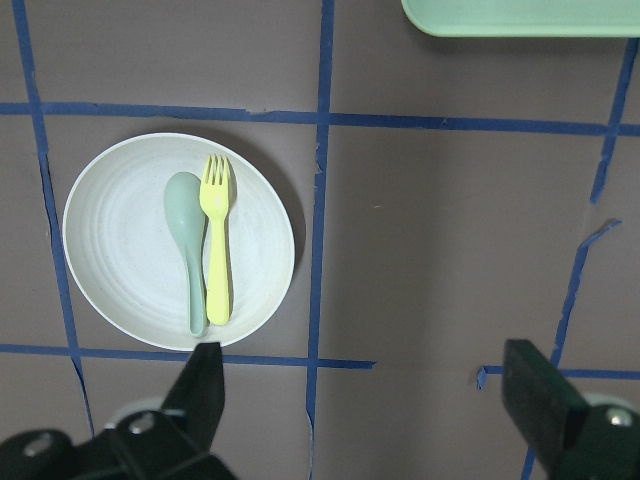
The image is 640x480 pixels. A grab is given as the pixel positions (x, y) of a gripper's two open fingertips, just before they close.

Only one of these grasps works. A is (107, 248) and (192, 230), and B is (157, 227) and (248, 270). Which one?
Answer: B

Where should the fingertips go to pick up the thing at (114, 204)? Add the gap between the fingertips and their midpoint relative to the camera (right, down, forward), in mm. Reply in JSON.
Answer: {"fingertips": [[151, 218], [245, 251]], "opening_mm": 87, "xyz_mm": [-114, -3, 415]}

